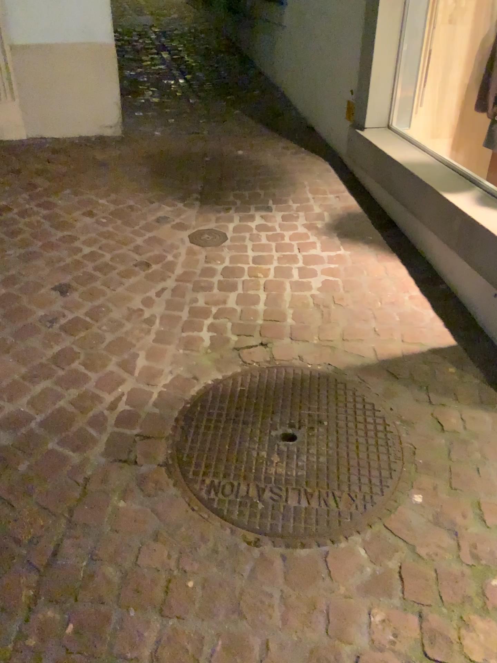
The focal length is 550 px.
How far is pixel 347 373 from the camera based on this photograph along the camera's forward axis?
1.94 metres

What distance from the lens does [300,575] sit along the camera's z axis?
1331mm

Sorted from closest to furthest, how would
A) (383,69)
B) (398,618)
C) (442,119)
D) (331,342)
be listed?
1. (398,618)
2. (331,342)
3. (383,69)
4. (442,119)

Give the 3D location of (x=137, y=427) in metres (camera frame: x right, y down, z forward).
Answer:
(-0.35, 0.32, 1.73)

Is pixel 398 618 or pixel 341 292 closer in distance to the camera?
pixel 398 618

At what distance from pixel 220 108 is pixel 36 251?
106 inches

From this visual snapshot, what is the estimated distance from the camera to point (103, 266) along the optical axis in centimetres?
245

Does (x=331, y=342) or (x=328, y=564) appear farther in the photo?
(x=331, y=342)

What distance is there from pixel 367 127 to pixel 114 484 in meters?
2.48

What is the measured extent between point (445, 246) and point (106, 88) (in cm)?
253

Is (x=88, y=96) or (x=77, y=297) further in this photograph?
(x=88, y=96)

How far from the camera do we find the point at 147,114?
14.5 feet

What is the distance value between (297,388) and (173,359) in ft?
1.52

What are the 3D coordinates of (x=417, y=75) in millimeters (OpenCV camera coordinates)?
(942, -1386, 3064)

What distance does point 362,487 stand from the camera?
1.55 meters

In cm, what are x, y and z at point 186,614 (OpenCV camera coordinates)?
(-14, 66, 125)

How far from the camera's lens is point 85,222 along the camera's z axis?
2756 mm

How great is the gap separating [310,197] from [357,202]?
26 centimetres

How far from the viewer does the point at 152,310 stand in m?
2.22

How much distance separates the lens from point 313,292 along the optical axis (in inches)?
92.4

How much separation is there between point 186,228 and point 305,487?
1.64 metres

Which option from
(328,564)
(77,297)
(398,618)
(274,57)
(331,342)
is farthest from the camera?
(274,57)

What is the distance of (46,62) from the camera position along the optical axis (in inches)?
134
